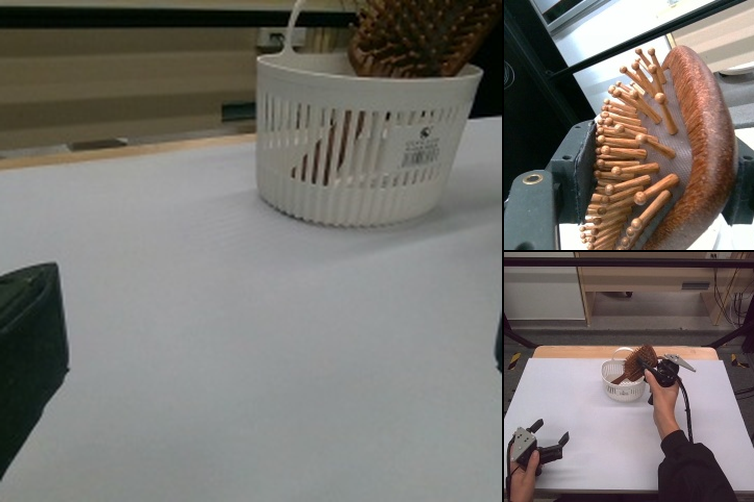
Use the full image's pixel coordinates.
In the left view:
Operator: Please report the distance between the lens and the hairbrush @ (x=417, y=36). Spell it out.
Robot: Three hundred sixteen millimetres
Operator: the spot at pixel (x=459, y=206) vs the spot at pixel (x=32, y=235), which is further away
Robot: The spot at pixel (x=459, y=206)
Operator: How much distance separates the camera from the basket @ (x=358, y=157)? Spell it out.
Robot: Two hundred ninety-three millimetres
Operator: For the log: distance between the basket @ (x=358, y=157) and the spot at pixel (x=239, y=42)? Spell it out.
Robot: One thousand three hundred thirty-one millimetres
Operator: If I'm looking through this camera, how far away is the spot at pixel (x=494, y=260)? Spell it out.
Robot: Two hundred ninety-six millimetres
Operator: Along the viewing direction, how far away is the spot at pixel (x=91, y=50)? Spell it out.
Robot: One thousand two hundred seventy-three millimetres
